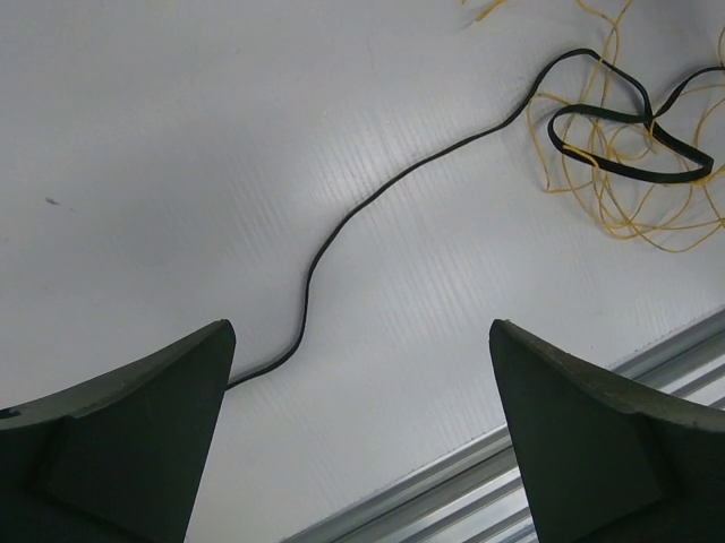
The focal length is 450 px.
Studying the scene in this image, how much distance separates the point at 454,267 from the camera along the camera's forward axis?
0.994 feet

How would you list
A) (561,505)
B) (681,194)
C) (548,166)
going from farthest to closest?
1. (681,194)
2. (548,166)
3. (561,505)

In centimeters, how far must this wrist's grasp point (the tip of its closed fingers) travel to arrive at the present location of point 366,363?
16.1

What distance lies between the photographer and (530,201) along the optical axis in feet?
0.997

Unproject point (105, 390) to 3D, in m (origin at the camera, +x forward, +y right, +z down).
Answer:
(0.087, -0.051, 0.022)

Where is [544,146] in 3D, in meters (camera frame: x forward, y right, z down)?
(0.298, 0.121, -0.089)

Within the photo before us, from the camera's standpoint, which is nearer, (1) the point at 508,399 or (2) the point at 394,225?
(1) the point at 508,399

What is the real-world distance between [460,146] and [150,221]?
0.643ft

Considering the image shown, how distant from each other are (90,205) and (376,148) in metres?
0.172

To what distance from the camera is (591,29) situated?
0.946 feet

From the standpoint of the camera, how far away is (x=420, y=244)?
0.969ft

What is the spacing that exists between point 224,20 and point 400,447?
0.977 feet

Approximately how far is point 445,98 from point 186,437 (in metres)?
0.247

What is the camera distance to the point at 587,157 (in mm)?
292

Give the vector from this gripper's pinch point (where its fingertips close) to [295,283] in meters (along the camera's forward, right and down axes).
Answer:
(0.135, -0.043, -0.014)

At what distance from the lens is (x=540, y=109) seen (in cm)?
29.2

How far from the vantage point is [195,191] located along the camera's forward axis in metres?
0.263

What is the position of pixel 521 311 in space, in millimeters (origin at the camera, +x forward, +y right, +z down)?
(320, 113, 24)

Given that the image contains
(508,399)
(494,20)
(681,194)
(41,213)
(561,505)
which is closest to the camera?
(561,505)

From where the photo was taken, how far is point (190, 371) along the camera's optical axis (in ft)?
0.372

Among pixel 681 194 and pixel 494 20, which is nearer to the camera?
pixel 494 20

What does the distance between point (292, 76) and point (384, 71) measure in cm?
5.6

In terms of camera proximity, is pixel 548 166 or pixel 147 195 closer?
pixel 147 195

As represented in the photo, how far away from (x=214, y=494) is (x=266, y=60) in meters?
0.284

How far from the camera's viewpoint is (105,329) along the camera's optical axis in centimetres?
26.9

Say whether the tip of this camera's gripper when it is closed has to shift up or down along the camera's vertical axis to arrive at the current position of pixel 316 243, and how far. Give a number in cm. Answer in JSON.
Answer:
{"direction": "up", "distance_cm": 3.9}

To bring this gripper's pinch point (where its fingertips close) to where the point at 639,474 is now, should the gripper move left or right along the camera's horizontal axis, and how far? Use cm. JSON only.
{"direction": "right", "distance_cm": 4.5}
